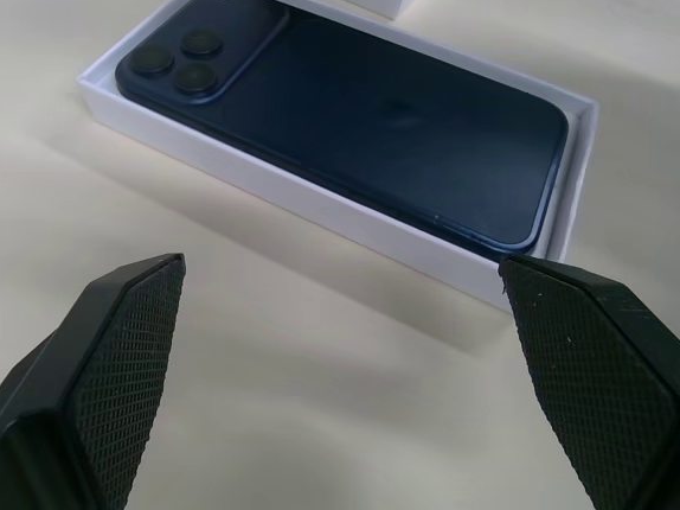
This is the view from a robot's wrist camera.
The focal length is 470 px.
Please tell me how long the phone at [449, 151] is. I need it in meters. Tell me briefly.
The length of the phone at [449, 151] is about 0.15 meters.
Compute the depth of the phone at [449, 151] in camera coordinates. I need it in meters. Use a full sentence.
By my estimate, the phone at [449, 151] is 0.15 meters from the camera.
